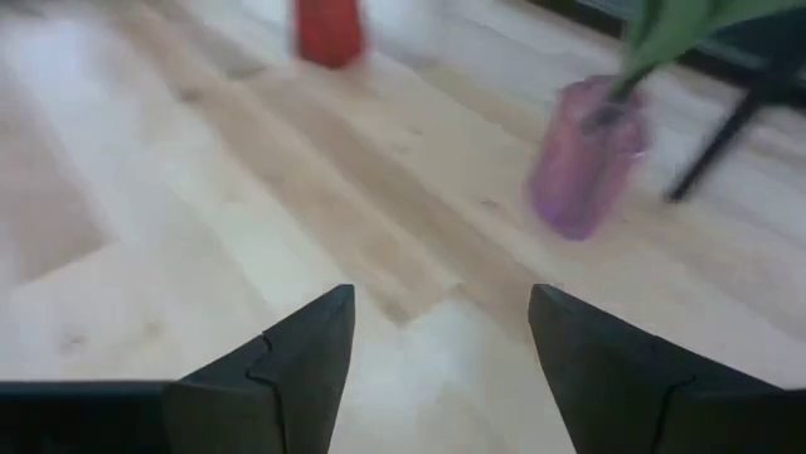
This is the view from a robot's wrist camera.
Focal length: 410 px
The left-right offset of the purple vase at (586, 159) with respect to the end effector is 82 millimetres to the right.
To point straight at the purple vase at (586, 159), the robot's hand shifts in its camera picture up.
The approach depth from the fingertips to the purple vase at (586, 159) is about 112 millimetres.
